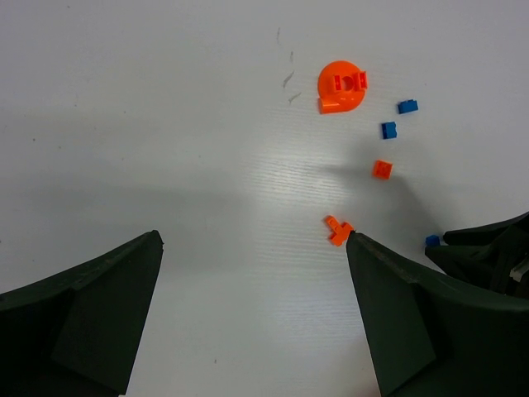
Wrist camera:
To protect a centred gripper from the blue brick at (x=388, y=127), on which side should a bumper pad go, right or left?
Right
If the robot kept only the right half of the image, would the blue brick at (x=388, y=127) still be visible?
Yes
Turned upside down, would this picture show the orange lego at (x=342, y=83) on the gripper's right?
No
